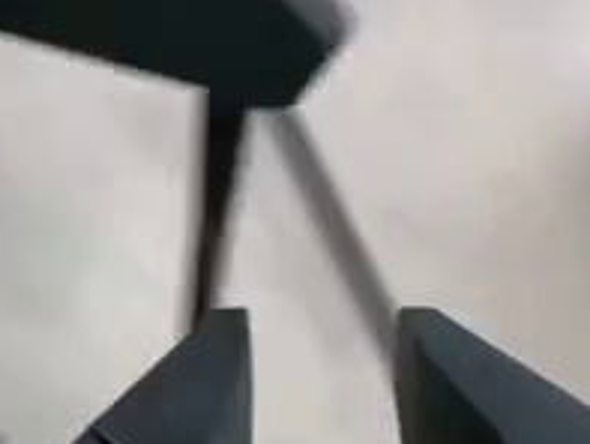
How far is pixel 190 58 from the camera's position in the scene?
11.8 cm

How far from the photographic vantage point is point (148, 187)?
1.575 m

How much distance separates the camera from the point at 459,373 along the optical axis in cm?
8.9

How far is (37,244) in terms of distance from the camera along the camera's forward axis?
1423 millimetres

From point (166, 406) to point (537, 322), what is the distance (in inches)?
74.75

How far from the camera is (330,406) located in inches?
61.84

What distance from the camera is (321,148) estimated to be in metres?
1.849

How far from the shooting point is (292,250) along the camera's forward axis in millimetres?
1683

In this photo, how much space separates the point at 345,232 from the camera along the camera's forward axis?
177.4 centimetres

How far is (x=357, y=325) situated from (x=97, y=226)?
48.0 centimetres

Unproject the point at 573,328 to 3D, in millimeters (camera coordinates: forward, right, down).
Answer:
(1950, 544, 208)

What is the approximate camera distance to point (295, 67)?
0.393 ft

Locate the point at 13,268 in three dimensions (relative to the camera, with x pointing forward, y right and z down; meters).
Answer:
(1.384, -0.404, 0.066)

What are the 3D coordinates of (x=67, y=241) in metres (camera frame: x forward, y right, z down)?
(1.452, -0.342, 0.029)

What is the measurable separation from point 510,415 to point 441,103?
2048mm
